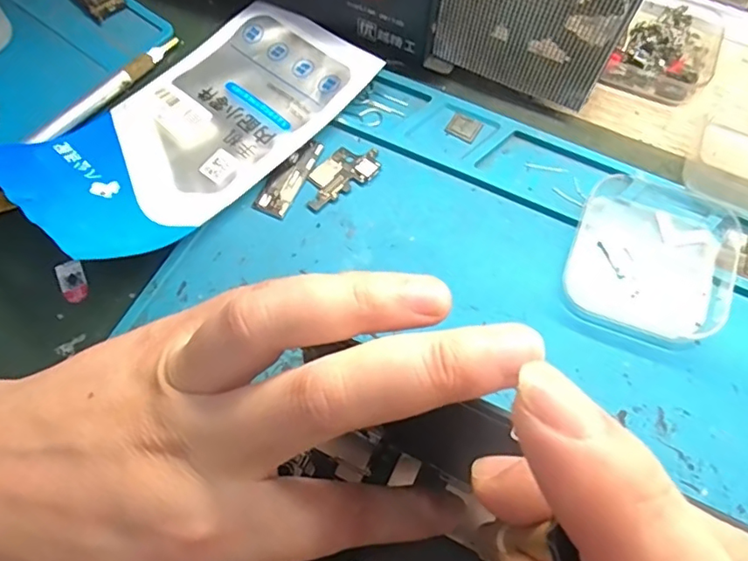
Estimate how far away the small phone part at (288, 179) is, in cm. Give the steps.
Edge pixels: (311, 140), (267, 214)
True size ≈ 4.0 cm
Size in pixels = √((311 − 267)² + (214 − 140)²) = 86 px
Focal length ≈ 550 px
Depth = focal length × true size / size in pixels = 550 × 4.0 / 86 = 25.6 cm
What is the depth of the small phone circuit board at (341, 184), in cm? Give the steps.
Edge pixels: (307, 206), (380, 163)
True size ≈ 3.9 cm
Size in pixels = √((380 − 307)² + (206 − 163)²) = 85 px
Depth = focal length × true size / size in pixels = 550 × 3.9 / 85 = 25.2 cm
